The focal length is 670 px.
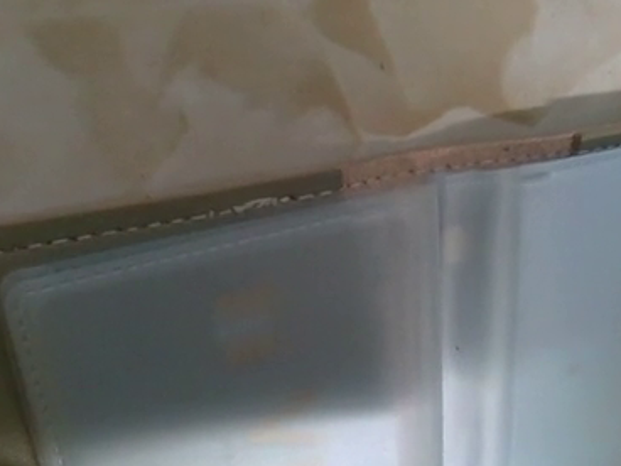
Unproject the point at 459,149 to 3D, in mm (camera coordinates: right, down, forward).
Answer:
(24, -13, 110)

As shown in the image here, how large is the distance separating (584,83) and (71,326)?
94mm

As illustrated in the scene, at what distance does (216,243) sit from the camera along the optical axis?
90 mm

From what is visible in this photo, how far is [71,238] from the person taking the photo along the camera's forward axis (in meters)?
0.086

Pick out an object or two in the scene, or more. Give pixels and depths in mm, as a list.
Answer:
- card holder (282, 397): 98 mm

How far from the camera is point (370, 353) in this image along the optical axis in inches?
4.07

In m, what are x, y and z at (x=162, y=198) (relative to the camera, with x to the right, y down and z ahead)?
(-0.020, -0.005, 0.091)

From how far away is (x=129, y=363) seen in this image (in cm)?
8.8

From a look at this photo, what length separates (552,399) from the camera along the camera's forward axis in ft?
0.405

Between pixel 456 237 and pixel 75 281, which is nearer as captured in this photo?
pixel 75 281

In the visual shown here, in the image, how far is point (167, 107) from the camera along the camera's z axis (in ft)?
0.289

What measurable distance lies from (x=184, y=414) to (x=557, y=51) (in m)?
0.085

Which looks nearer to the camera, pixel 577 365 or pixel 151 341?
pixel 151 341

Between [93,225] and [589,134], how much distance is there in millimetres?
88

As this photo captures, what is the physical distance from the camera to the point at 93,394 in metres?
0.087

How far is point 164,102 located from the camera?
0.088 meters

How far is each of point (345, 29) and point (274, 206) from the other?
0.088ft
